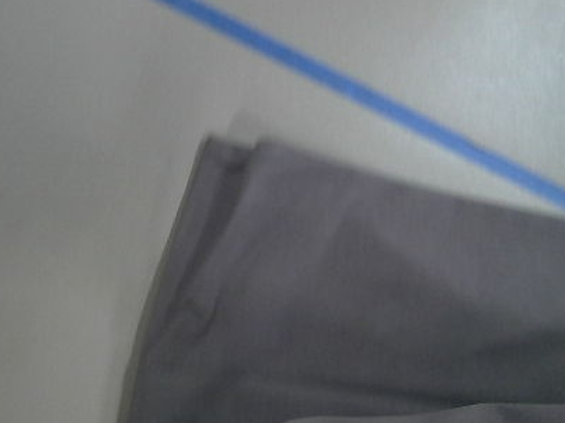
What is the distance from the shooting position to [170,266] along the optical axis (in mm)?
291

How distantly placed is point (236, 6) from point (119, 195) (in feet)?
0.360

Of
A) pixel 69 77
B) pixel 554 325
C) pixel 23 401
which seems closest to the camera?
pixel 23 401

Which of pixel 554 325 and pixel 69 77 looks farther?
pixel 554 325

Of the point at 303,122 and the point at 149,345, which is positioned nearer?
the point at 149,345

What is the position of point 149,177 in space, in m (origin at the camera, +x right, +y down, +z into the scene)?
(-0.061, -0.016, 0.298)

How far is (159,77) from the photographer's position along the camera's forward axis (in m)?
0.308

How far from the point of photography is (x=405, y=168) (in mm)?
324

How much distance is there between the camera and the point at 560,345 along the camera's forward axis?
32.1 centimetres

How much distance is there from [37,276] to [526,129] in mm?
250

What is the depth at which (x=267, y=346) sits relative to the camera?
11.42 inches

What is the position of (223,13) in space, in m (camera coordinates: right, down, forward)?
(-0.029, -0.096, 0.320)

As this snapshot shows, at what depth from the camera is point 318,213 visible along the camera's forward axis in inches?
12.11

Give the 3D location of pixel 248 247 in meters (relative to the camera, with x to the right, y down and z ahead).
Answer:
(-0.015, 0.016, 0.297)

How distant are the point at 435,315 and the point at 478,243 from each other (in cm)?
4.4

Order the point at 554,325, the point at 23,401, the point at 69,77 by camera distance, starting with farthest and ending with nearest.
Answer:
the point at 554,325 → the point at 69,77 → the point at 23,401

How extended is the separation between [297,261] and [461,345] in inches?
3.47

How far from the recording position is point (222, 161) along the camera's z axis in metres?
0.305

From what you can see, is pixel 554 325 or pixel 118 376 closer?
pixel 118 376

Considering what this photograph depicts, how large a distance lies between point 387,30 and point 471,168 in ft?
0.268

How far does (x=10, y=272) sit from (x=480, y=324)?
217 millimetres

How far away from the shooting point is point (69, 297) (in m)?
0.282

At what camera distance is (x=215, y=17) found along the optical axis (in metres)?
0.319
